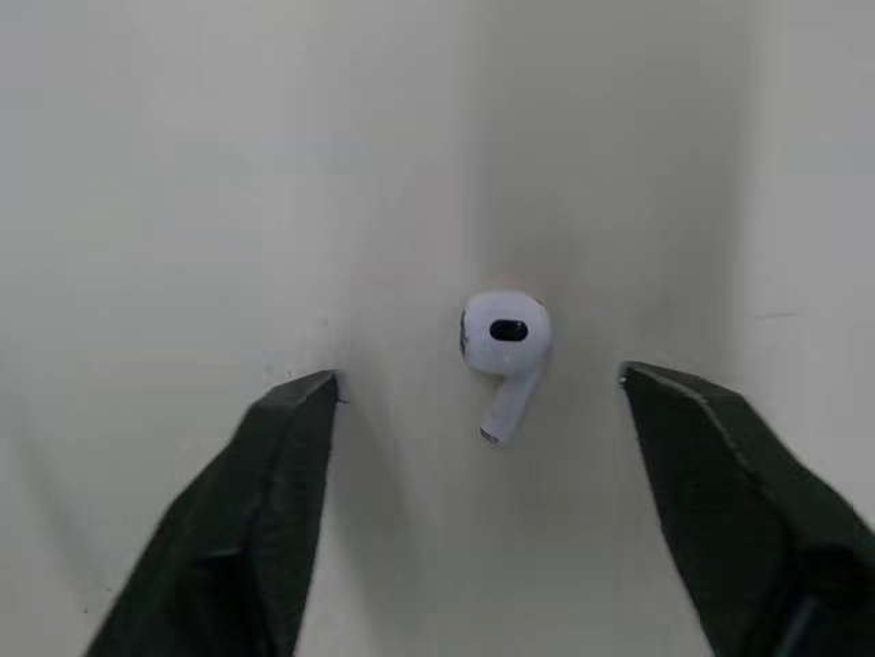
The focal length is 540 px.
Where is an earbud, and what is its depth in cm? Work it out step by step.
Location: (506, 344)
Edge pixels: (506, 290), (506, 441)
Size in pixels = 441 − 290 = 151 px
Actual size ≈ 2.9 cm
Depth = focal length × actual size / size in pixels = 540 × 2.9 / 151 = 10.4 cm
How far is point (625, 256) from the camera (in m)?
0.097
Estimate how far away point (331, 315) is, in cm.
10.0
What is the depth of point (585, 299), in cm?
9.8
